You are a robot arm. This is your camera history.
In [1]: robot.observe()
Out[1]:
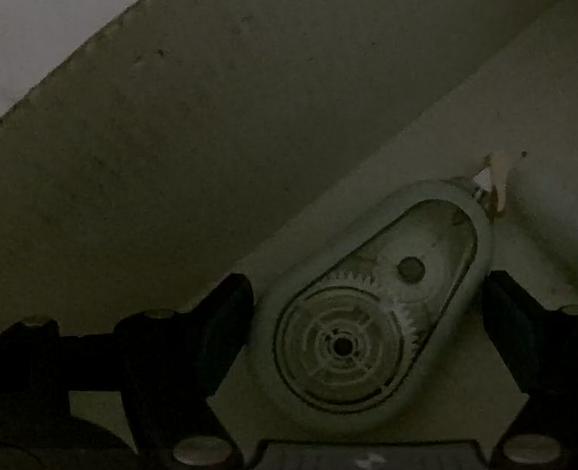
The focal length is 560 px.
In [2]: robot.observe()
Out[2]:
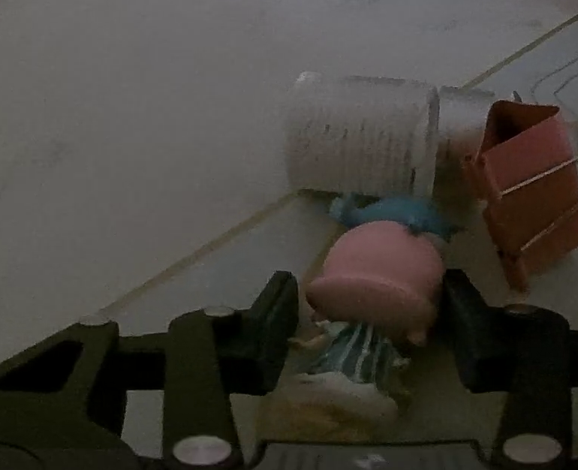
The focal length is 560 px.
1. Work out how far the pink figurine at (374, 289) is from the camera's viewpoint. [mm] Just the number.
138
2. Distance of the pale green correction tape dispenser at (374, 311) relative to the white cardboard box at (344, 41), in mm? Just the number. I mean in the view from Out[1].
72
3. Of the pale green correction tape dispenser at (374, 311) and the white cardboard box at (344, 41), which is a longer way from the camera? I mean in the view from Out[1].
pale green correction tape dispenser
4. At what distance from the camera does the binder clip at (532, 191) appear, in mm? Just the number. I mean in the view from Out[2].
153
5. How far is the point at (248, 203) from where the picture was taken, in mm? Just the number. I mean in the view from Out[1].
163
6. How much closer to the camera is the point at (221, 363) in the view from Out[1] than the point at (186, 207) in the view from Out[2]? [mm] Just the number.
78
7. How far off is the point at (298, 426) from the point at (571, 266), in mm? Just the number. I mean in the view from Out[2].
110
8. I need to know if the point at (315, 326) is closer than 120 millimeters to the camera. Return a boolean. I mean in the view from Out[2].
False
